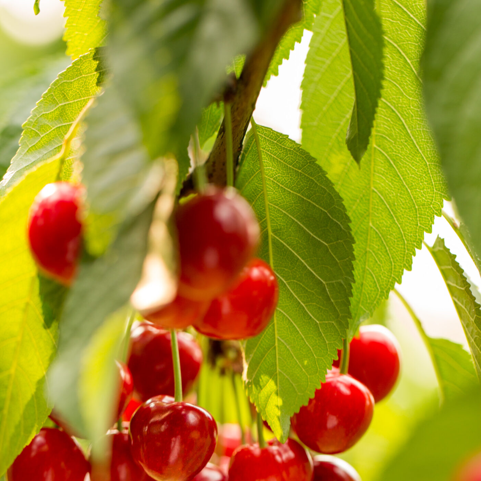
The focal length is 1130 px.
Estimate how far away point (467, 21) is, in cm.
23.6
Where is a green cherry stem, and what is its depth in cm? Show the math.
Pixel: (177, 367)
Edge pixels: (173, 329), (178, 403)
Size in the image = sqrt((178 - 173)^2 + (403 - 329)^2) = 74 px
Actual size: about 2.1 cm
Distance from the camera = focal length * actual size / size in the image = 1130 * 2.1 / 74 = 32.1 cm
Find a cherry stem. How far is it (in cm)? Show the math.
Pixel: (228, 143)
Edge pixels: (227, 101), (230, 185)
Size in the image = sqrt((230 - 227)^2 + (185 - 101)^2) = 84 px
Actual size: about 2.0 cm
Distance from the camera = focal length * actual size / size in the image = 1130 * 2.0 / 84 = 26.9 cm
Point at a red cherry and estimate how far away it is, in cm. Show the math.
Pixel: (213, 242)
Edge pixels: (199, 300), (227, 189)
Size in the image = sqrt((227 - 199)^2 + (300 - 189)^2) = 114 px
Actual size: about 2.3 cm
Distance from the camera = focal length * actual size / size in the image = 1130 * 2.3 / 114 = 22.8 cm
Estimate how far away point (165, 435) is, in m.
0.30
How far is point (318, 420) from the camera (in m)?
0.32
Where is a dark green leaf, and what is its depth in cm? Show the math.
Pixel: (298, 271)
Edge pixels: (287, 431), (292, 142)
Size in the image = sqrt((292 - 287)^2 + (431 - 142)^2) = 289 px
Actual size: about 8.0 cm
Distance from the camera = focal length * actual size / size in the image = 1130 * 8.0 / 289 = 31.3 cm
